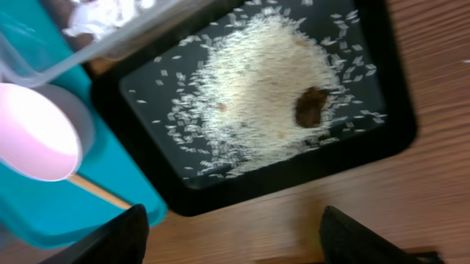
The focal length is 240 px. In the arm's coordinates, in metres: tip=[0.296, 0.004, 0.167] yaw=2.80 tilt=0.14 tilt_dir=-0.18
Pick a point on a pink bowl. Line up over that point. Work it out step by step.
Pink bowl: pixel (42, 144)
Going straight down, the gripper lands at: (257, 94)
Error right in the picture ≈ -0.273 m
Error up in the picture ≈ -0.077 m
Picture right, in the arm's axes = (cos(yaw), sin(yaw)) = (cos(2.80), sin(2.80)) = (-0.942, 0.335)
Picture up, in the arm's axes = (-sin(yaw), cos(yaw)) = (-0.335, -0.942)
Move = error right · picture right + error up · picture up = -0.273 · (-0.942, 0.335) + (-0.077) · (-0.335, -0.942) = (0.283, -0.019) m
New position = tip + move = (0.296, 0.004) + (0.283, -0.019) = (0.579, -0.015) m
Length of the move = √(0.283² + (-0.019)²) = 0.284 m
Lined up before moving (within 0.02 m)? 0.284 ≥ 0.02, so no
